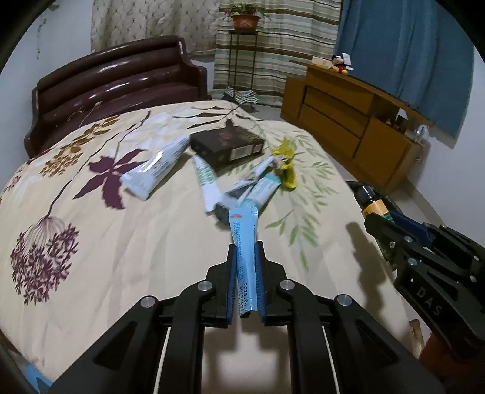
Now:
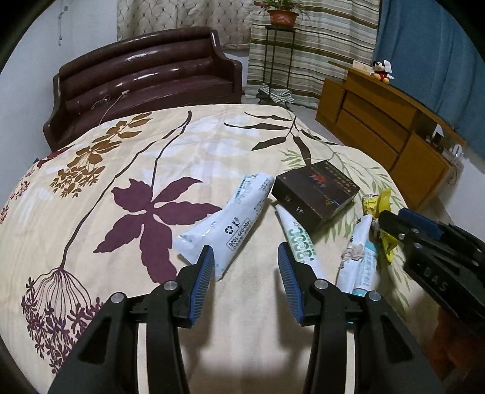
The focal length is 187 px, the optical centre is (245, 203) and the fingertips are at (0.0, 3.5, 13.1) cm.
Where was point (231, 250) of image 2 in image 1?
[155, 178]
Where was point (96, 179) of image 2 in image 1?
[76, 161]
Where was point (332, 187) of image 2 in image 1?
[235, 138]
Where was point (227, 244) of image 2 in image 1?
[152, 174]
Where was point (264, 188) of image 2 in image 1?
[181, 143]
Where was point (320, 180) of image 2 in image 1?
[226, 135]
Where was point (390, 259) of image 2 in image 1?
[291, 186]
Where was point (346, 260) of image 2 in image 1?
[239, 181]
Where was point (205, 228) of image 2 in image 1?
[140, 167]
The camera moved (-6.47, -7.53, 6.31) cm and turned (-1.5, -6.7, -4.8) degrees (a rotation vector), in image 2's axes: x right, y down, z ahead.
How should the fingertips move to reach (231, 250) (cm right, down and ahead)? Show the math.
In image 1: (155, 178)
Lens distortion: small
With the camera's turn undone = (155, 178) rotated by (1.5, 6.7, 4.8) degrees = (183, 168)
Parallax in y = 168 - 250 = -82 px
Pixels from centre = 168 - 203 = -35 px
Depth = (focal length * move down - pixels from centre * move ahead) / parallax = (187 * (-7.53) - (-35) * 6.31) / (-82) = (-1408.11 - (-220.85)) / (-82) = -1187.26 / (-82) = 14.5 cm
Right of the camera = (x - centre x) * depth / focal length = (231 - 245) * 14.5 / 187 = -1.1 cm
Down from the camera = (y - centre y) * depth / focal length = (250 - 203) * 14.5 / 187 = 3.6 cm
Offset = (right, down, depth) - fingertips = (-1.1, 3.6, 14.5) - (0.0, 3.5, 13.1) = (-1.1, 0.1, 1.4) cm
Between the fingers? maybe
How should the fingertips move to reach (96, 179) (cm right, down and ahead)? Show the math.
In image 1: (76, 161)
Lens distortion: too large to triangulate
Depth: about 19.5 cm
Right of the camera: about -20.6 cm
Down from the camera: about -3.3 cm
Offset = (right, down, depth) - fingertips = (-20.6, -3.3, 19.5) - (0.0, 3.5, 13.1) = (-20.6, -6.8, 6.4) cm
Between the fingers? no
